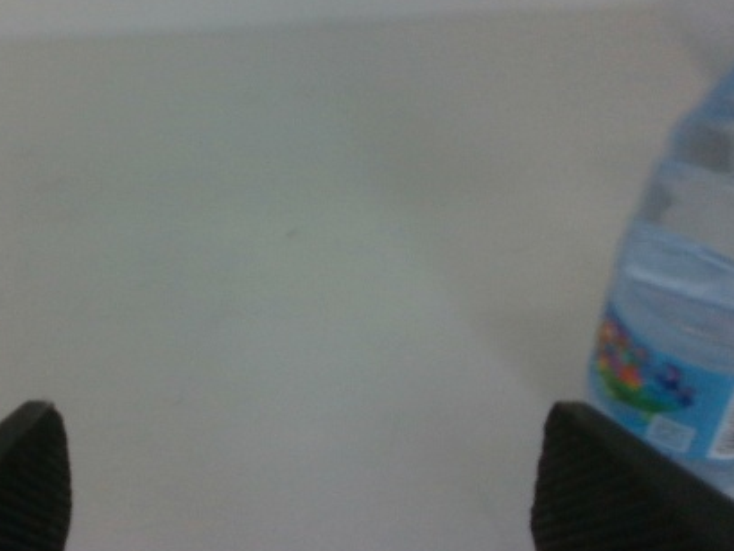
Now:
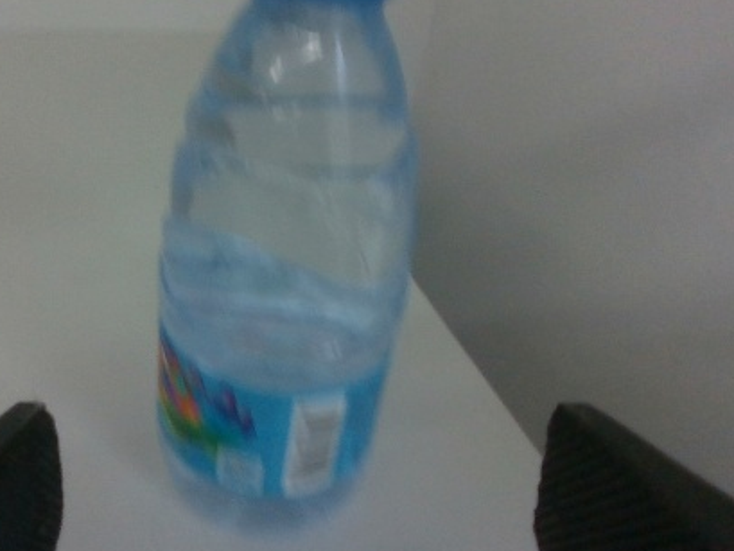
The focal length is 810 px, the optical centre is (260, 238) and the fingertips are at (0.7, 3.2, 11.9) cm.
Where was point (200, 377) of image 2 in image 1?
[646, 352]
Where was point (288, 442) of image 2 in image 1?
[723, 412]
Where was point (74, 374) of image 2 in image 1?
[514, 329]
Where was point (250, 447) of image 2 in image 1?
[685, 412]
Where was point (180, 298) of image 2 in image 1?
[638, 286]
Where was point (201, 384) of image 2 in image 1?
[647, 358]
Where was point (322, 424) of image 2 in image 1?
out of view
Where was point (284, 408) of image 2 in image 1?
[726, 388]
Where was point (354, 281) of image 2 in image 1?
out of view
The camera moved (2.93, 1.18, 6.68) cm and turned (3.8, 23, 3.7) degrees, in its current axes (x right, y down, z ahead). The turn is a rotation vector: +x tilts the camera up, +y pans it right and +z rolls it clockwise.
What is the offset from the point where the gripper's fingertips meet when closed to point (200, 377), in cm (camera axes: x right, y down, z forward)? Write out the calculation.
Match in image 1: (646, 352)
Lens distortion: small
With the camera's turn undone = (646, 352) rotated by (-3.8, -23, -3.7) degrees = (305, 381)
Shift in x = 305 - 200 = 105 px
Pixels from centre = 305 - 260 = 45 px
Depth = (focal length * move right - pixels from centre * move ahead) / shift = (810 * 2.93 - 45 * 6.68) / 105 = (2373.3 - 300.6) / 105 = 2072.7 / 105 = 19.7 cm
Right of the camera = (x - centre x) * depth / focal length = (200 - 260) * 19.7 / 810 = -1.5 cm
Down from the camera = (y - centre y) * depth / focal length = (377 - 238) * 19.7 / 810 = 3.4 cm
From the fingertips = (right, down, depth) - fingertips = (-1.5, 3.4, 19.7) - (0.7, 3.2, 11.9) = (-2.2, 0.2, 7.8) cm
Between the fingers? no
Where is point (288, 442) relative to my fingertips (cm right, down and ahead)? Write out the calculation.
Match in image 1: (723, 412)
Lens distortion: small
With the camera's turn undone = (723, 412) rotated by (-3.8, -23, -3.7) degrees = (370, 426)
Shift in x = 370 - 288 = 82 px
Pixels from centre = 370 - 260 = 110 px
Depth = (focal length * move right - pixels from centre * move ahead) / shift = (810 * 2.93 - 110 * 6.68) / 82 = (2373.3 - 734.8) / 82 = 1638.5 / 82 = 20.0 cm
Right of the camera = (x - centre x) * depth / focal length = (288 - 260) * 20.0 / 810 = 0.7 cm
Down from the camera = (y - centre y) * depth / focal length = (442 - 238) * 20.0 / 810 = 5.0 cm
From the fingertips = (right, down, depth) - fingertips = (0.7, 5.0, 20.0) - (0.7, 3.2, 11.9) = (0.0, 1.8, 8.1) cm
Between the fingers? no
